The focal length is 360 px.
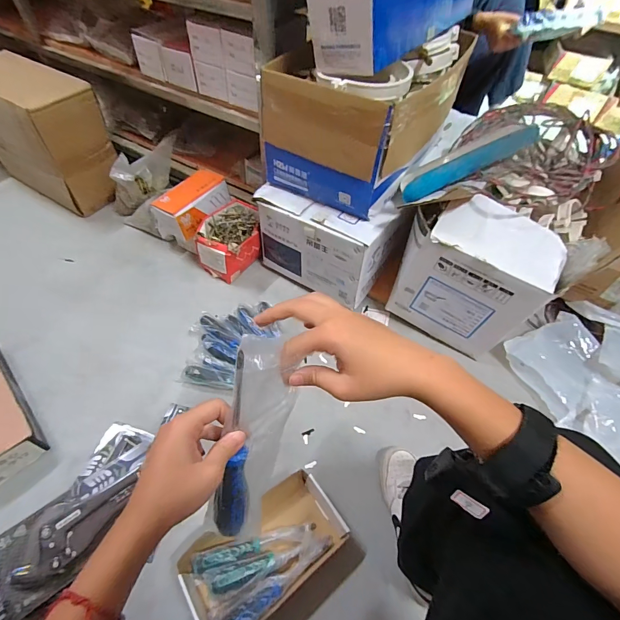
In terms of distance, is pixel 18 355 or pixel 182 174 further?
pixel 182 174

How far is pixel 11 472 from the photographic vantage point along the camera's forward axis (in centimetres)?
61.7

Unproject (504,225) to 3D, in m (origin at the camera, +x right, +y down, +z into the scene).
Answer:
(0.357, -0.155, 0.684)

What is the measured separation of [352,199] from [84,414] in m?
0.72

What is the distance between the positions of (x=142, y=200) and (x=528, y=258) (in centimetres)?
101.7

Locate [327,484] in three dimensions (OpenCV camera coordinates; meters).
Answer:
(0.031, 0.336, 0.681)

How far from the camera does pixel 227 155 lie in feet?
3.56

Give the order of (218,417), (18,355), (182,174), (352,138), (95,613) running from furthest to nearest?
(182,174) > (18,355) > (352,138) > (218,417) > (95,613)

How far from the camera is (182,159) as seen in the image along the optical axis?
107.5 centimetres

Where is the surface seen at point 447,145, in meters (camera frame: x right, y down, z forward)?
(0.365, -0.441, 0.984)

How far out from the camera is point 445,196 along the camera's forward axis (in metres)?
0.64

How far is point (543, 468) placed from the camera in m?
0.23

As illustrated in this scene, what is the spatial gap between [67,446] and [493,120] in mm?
1136

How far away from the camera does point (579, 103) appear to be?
1453 mm

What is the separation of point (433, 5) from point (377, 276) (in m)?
0.53

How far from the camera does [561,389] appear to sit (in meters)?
0.78

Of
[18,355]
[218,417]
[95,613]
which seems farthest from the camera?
[18,355]

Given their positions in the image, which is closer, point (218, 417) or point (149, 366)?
point (218, 417)

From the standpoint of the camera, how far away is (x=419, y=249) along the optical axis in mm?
739

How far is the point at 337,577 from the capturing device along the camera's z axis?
593mm

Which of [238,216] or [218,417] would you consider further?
[238,216]

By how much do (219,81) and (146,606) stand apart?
1007 millimetres

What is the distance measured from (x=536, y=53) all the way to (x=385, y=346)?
2.04 meters
